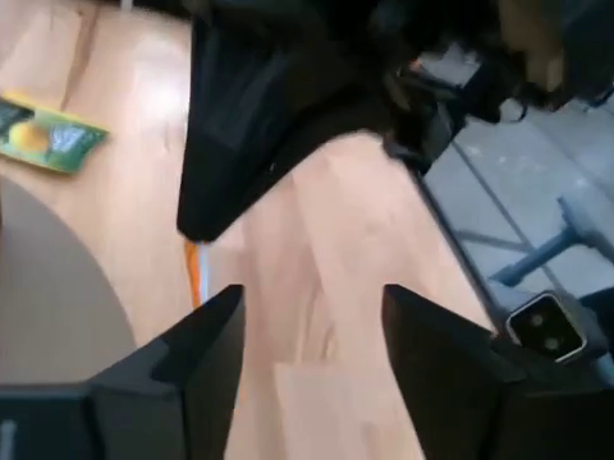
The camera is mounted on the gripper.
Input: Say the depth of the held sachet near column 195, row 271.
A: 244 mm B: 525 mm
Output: A
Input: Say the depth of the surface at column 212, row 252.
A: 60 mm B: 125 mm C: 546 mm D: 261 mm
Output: D
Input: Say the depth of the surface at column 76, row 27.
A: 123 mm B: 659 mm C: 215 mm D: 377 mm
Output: D
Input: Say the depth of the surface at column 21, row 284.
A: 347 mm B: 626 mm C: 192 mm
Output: C
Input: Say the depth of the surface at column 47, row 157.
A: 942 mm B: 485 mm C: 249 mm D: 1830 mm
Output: C
